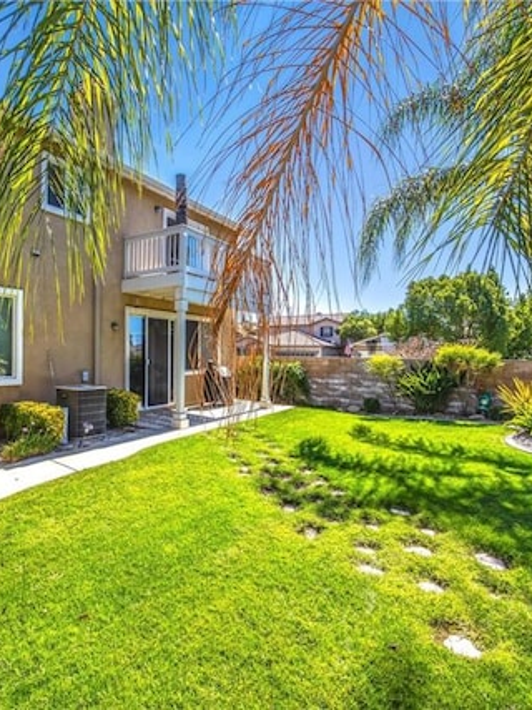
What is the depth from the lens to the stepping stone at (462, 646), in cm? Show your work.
Opposite edges: (443, 641), (482, 652)
True size parallel to the image plane ≈ 25.3 cm
Apparent size = √((482 − 443)² + (652 − 641)²) = 41 px
Focal length ≈ 420 px
Distance from the camera = focal length × true size ÷ apparent size = 420 × 25.3 ÷ 41 = 259.2 cm
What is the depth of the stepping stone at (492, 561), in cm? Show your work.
Opposite edges: (474, 555), (506, 569)
True size parallel to the image plane ≈ 30.5 cm
Apparent size = √((506 − 474)² + (569 − 555)²) = 35 px
Distance from the camera = focal length × true size ÷ apparent size = 420 × 30.5 ÷ 35 = 366.0 cm
